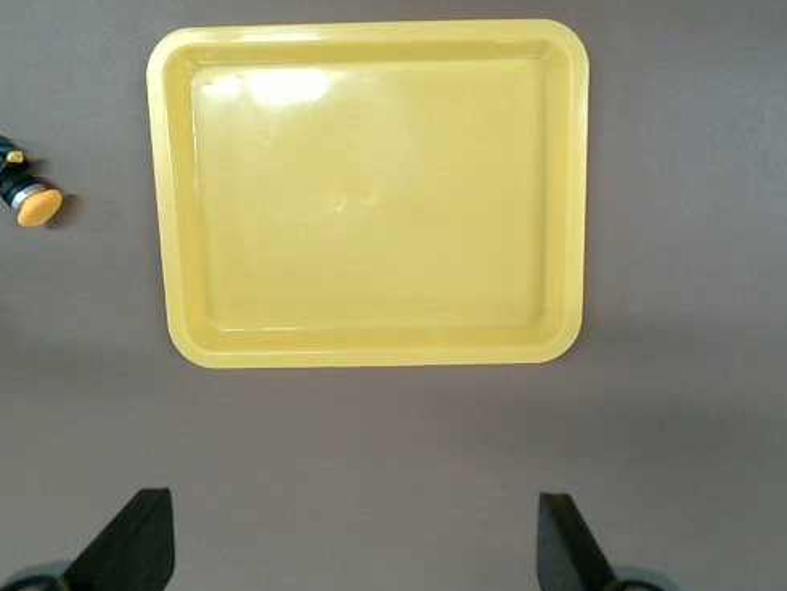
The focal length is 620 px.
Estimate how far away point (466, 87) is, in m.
0.49
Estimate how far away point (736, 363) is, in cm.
52.7
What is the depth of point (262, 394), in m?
0.54
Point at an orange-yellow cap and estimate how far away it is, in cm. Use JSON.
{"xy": [42, 204], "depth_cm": 49.0}
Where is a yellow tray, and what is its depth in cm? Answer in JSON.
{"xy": [371, 182], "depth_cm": 50.7}
